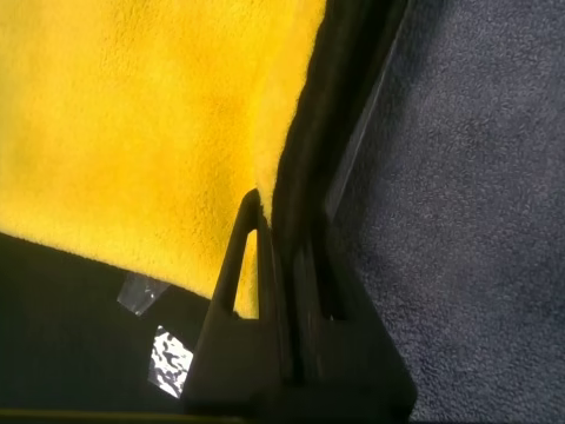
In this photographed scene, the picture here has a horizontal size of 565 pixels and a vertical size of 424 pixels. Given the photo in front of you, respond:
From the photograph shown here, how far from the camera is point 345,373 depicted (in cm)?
7.2

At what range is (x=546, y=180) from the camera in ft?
0.390

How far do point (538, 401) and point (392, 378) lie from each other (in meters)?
0.081

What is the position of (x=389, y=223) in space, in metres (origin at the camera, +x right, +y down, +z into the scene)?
(0.035, 0.004, 0.132)

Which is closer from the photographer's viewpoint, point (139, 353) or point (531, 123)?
point (531, 123)

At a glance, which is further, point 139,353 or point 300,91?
point 139,353

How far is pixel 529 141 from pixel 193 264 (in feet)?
0.390

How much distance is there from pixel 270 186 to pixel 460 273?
6.7cm

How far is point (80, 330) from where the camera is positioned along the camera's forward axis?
172 millimetres

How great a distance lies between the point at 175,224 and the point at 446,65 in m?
0.109

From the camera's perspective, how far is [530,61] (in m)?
0.119

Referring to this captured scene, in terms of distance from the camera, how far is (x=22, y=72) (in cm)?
16.2

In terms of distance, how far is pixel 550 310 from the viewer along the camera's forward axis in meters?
0.120

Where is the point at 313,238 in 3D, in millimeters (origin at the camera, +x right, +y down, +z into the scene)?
(8, 7, 100)

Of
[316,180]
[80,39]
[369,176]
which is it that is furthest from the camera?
[80,39]

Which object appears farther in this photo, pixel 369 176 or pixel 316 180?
pixel 369 176

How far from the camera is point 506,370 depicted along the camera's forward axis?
0.408 ft

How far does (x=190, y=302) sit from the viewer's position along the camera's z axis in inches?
6.17

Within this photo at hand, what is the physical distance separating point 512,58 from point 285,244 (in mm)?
89

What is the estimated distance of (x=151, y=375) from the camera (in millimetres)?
163

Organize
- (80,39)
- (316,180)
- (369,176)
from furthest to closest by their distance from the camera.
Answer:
(80,39), (369,176), (316,180)

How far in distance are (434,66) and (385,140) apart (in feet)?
0.088

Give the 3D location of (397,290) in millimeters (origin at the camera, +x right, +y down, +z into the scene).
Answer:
(38, 26, 132)
